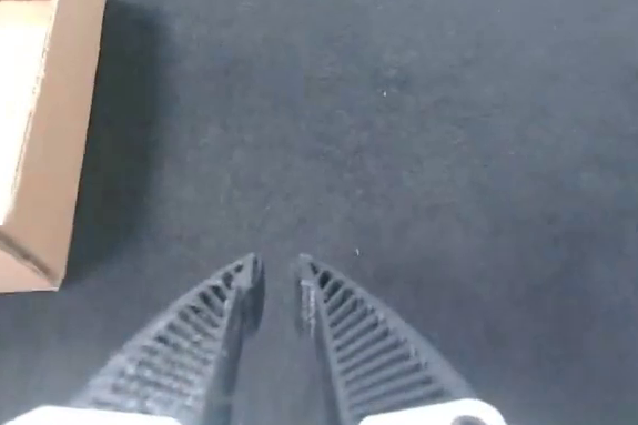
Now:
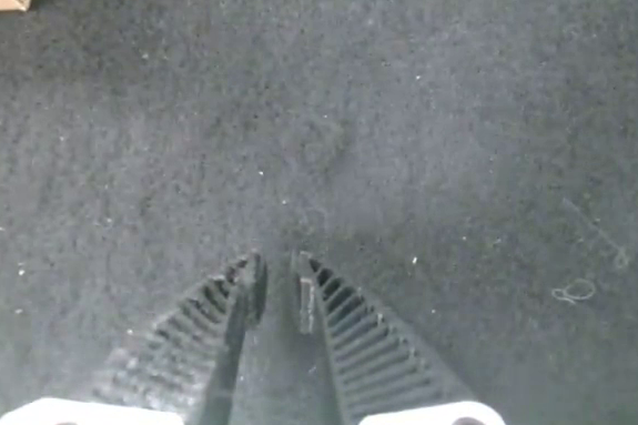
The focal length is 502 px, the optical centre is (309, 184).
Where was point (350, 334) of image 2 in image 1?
moved
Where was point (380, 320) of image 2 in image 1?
moved
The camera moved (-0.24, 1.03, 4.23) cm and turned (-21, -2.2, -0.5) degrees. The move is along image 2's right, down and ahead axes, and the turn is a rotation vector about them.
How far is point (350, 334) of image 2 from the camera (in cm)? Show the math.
Match in image 1: it moved, so can't triangulate
Estimated depth ≈ 9.9 cm
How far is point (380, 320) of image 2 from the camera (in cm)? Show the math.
Match in image 1: it moved, so can't triangulate
Estimated depth ≈ 10.2 cm
